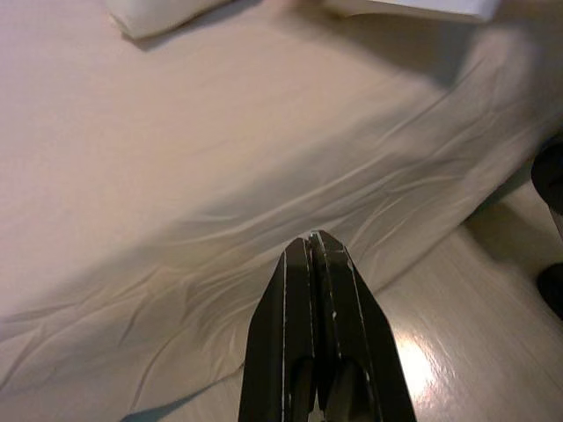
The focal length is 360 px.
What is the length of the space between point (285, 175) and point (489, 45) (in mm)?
158

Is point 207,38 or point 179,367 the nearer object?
point 207,38

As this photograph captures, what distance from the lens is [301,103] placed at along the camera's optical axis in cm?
23.8

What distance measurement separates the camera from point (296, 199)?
24.1 cm

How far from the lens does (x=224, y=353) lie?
14.12 inches

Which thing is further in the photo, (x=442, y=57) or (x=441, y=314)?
(x=441, y=314)

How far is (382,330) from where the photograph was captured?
70 millimetres

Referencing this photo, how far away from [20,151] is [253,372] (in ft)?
0.926

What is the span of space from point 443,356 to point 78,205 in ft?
1.792

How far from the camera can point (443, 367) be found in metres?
0.548

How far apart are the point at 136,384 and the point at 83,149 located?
203 millimetres

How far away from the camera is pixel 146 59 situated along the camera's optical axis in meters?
0.278

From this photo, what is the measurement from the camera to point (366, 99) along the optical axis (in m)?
0.233

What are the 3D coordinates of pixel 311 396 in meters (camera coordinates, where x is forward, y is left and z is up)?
(0.071, -0.005, -0.037)

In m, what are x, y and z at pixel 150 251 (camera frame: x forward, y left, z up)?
(0.222, 0.084, -0.026)

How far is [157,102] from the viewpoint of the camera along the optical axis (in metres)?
0.257

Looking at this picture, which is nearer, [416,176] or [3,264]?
[3,264]
